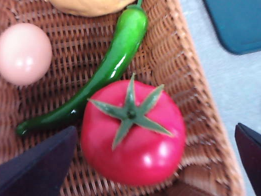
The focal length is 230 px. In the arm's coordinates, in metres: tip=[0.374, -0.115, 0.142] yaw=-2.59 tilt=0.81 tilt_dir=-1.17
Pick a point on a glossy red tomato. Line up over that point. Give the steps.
Glossy red tomato: pixel (133, 133)
Where the gripper would land: (151, 140)
Offset right in the picture ~ -0.013 m
Offset up in the picture ~ 0.004 m
Picture right, in the arm's axes = (cos(yaw), sin(yaw)) = (cos(-2.59), sin(-2.59)) = (-0.852, -0.524)
Picture up, in the arm's axes = (-sin(yaw), cos(yaw)) = (0.524, -0.852)
Move = offset right * picture right + offset up * picture up = -0.013 * (-0.852, -0.524) + 0.004 * (0.524, -0.852) = (0.013, 0.003) m
New position = tip + move = (0.374, -0.115) + (0.013, 0.003) = (0.387, -0.112) m
Distance to move = sqrt(0.013**2 + 0.003**2) = 0.013 m
Already lined up (within 0.02 m)? 0.013 < 0.02, so yes
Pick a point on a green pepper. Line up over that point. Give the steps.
Green pepper: pixel (110, 63)
Where the gripper would land: (151, 140)
Offset right in the picture ~ -0.034 m
Offset up in the picture ~ 0.075 m
Picture right, in the arm's axes = (cos(yaw), sin(yaw)) = (cos(-2.59), sin(-2.59)) = (-0.852, -0.524)
Picture up, in the arm's axes = (-sin(yaw), cos(yaw)) = (0.524, -0.852)
Move = offset right * picture right + offset up * picture up = -0.034 * (-0.852, -0.524) + 0.075 * (0.524, -0.852) = (0.068, -0.046) m
New position = tip + move = (0.374, -0.115) + (0.068, -0.046) = (0.442, -0.161) m
Distance to move = sqrt(0.068**2 + (-0.046)**2) = 0.082 m
Already lined up (within 0.02 m)? 0.082 >= 0.02, so no
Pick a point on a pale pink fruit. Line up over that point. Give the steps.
Pale pink fruit: pixel (23, 53)
Where the gripper would land: (151, 140)
Offset right in the picture ~ -0.104 m
Offset up in the picture ~ 0.073 m
Picture right, in the arm's axes = (cos(yaw), sin(yaw)) = (cos(-2.59), sin(-2.59)) = (-0.852, -0.524)
Picture up, in the arm's axes = (-sin(yaw), cos(yaw)) = (0.524, -0.852)
Move = offset right * picture right + offset up * picture up = -0.104 * (-0.852, -0.524) + 0.073 * (0.524, -0.852) = (0.127, -0.008) m
New position = tip + move = (0.374, -0.115) + (0.127, -0.008) = (0.501, -0.123) m
Distance to move = sqrt(0.127**2 + (-0.008)**2) = 0.127 m
Already lined up (within 0.02 m)? 0.127 >= 0.02, so no
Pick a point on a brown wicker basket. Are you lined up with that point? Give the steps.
Brown wicker basket: pixel (193, 76)
Where the gripper would land: (151, 140)
Offset right in the picture ~ 0.039 m
Offset up in the picture ~ 0.057 m
Picture right, in the arm's axes = (cos(yaw), sin(yaw)) = (cos(-2.59), sin(-2.59)) = (-0.852, -0.524)
Picture up, in the arm's axes = (-sin(yaw), cos(yaw)) = (0.524, -0.852)
Move = offset right * picture right + offset up * picture up = 0.039 * (-0.852, -0.524) + 0.057 * (0.524, -0.852) = (-0.003, -0.069) m
New position = tip + move = (0.374, -0.115) + (-0.003, -0.069) = (0.371, -0.184) m
Distance to move = sqrt((-0.003)**2 + (-0.069)**2) = 0.069 m
Lined up (within 0.02 m)? 0.069 >= 0.02, so no
